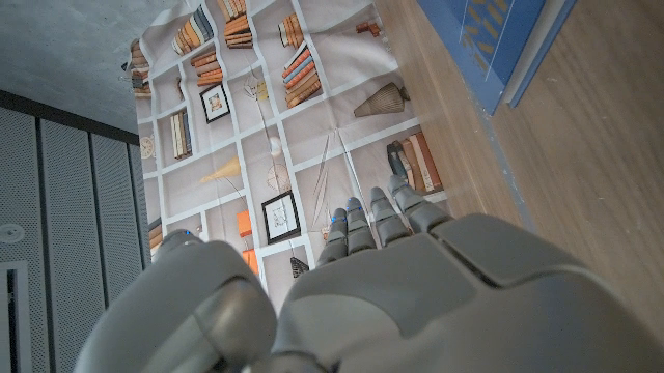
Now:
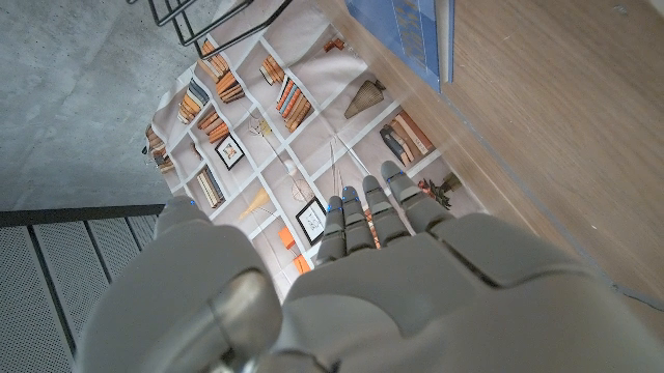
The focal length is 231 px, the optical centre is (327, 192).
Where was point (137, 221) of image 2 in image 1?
[101, 141]
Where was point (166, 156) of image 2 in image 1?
[146, 82]
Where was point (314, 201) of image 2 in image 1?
[288, 195]
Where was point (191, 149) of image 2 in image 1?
[175, 84]
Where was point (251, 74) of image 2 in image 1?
[268, 27]
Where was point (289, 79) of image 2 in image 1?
[307, 48]
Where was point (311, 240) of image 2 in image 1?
[271, 238]
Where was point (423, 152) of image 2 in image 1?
[428, 189]
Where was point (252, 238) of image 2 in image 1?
[206, 209]
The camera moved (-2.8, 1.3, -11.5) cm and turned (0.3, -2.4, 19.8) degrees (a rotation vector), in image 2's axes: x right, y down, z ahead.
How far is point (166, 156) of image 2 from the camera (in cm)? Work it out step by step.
Same point in image 1: (146, 82)
Lens distortion: small, but non-square pixels can throw off triangulation
Depth by eye ~ 101.5 cm
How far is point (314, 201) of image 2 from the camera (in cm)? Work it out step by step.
Same point in image 1: (288, 195)
Lens distortion: small
Without the rotation = (288, 195) rotated by (-0.3, 2.4, -19.8) degrees = (301, 207)
Disparity in x = 301 - 314 = -13 px
Pixels from centre = 301 - 327 = -26 px
Depth = (focal length * move right - pixels from centre * move ahead) / disparity = (231 * (-2.8) - (-26) * (-11.5)) / (-13) = (-646.8 - 299) / (-13) = -945.8 / (-13) = 72.8 cm
